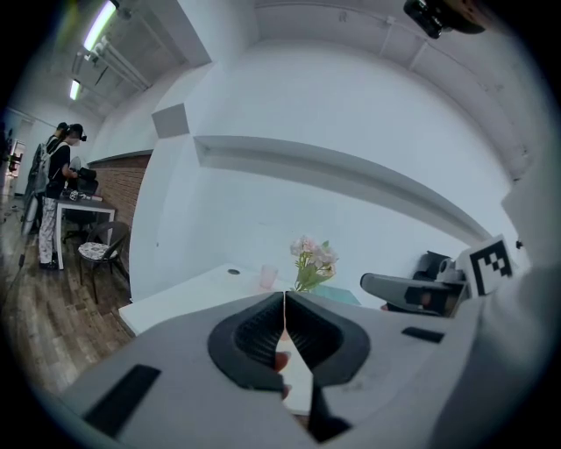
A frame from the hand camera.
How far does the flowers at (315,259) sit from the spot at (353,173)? ~65.0 centimetres
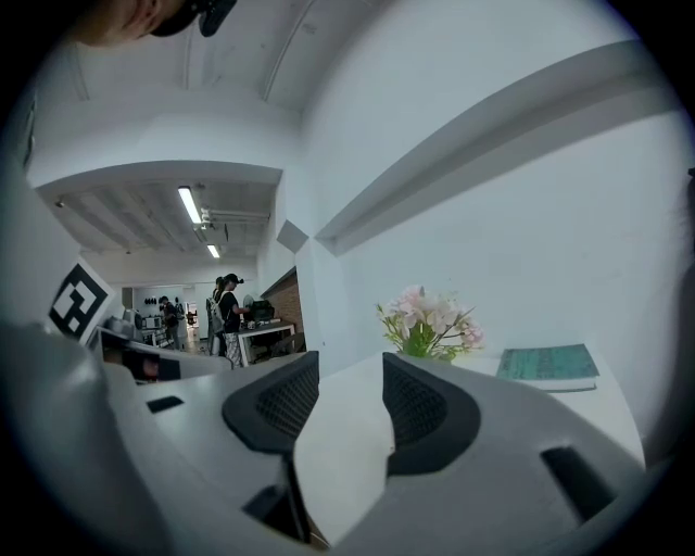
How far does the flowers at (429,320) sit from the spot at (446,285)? ~42.3 centimetres
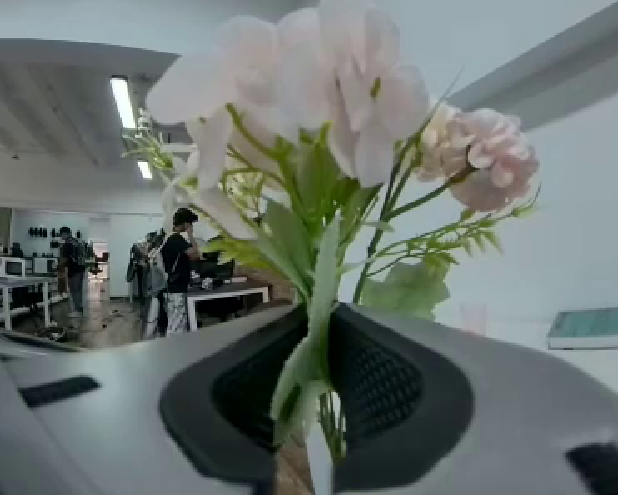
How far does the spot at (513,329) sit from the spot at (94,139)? ~625.7 centimetres
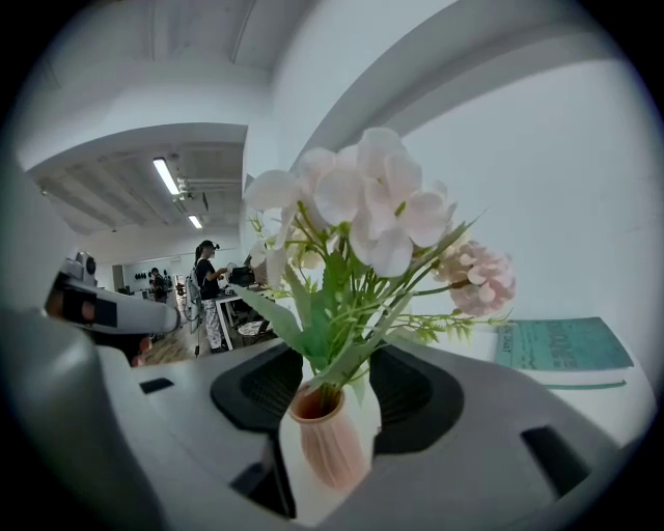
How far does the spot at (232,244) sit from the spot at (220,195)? ~232.6 centimetres
